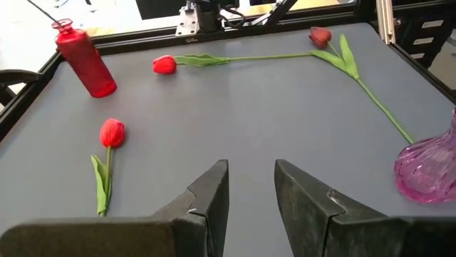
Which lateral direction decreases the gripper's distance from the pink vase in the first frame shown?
right
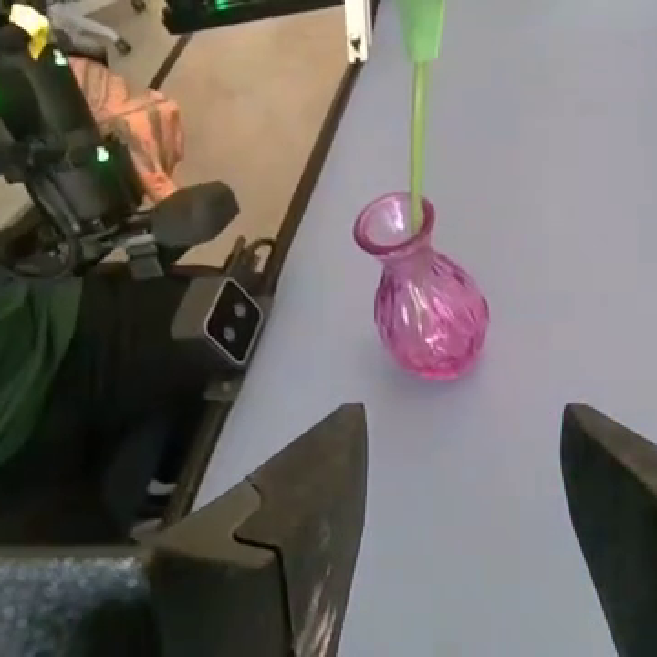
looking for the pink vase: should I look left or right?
right
